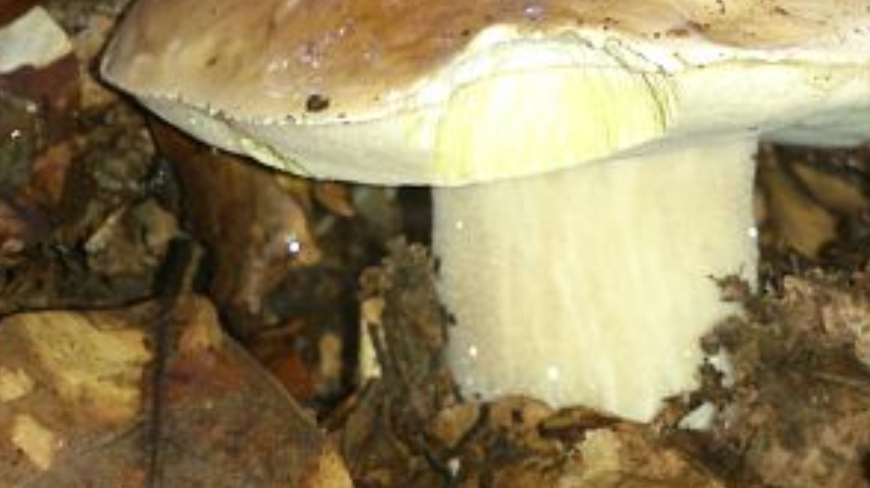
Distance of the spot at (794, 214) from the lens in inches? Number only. 9.7
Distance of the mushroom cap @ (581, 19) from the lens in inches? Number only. 6.8
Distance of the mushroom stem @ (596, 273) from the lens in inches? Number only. 8.3
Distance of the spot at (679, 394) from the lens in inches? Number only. 8.4
